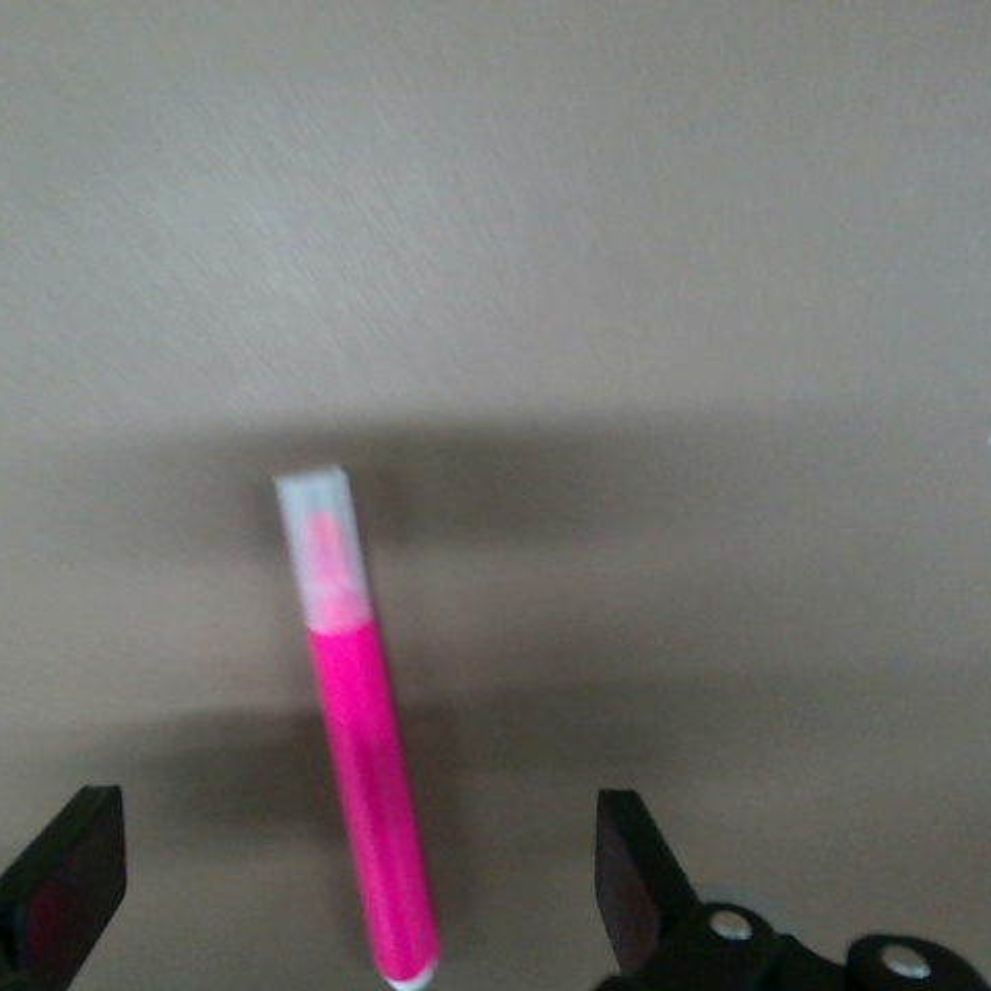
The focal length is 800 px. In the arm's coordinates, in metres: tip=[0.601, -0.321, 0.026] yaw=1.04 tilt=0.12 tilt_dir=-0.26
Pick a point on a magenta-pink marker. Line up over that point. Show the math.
Magenta-pink marker: pixel (364, 762)
Going straight down, the gripper lands at: (365, 749)
Error right in the image ≈ -0.001 m
Error up in the image ≈ -0.003 m
Image right, in the arm's axes = (cos(yaw), sin(yaw)) = (cos(1.04), sin(1.04)) = (0.506, 0.862)
Image up, in the arm's axes = (-sin(yaw), cos(yaw)) = (-0.862, 0.506)
Move = error right × image right + error up × image up = -0.001 × (0.506, 0.862) + (-0.003) × (-0.862, 0.506) = (0.002, -0.002) m
Goal = tip + move = (0.601, -0.321) + (0.002, -0.002) = (0.603, -0.323) m
Distance to move = √(0.002² + (-0.002)²) = 0.003 m
Already lined up (within 0.02 m)? 0.003 < 0.02, so yes
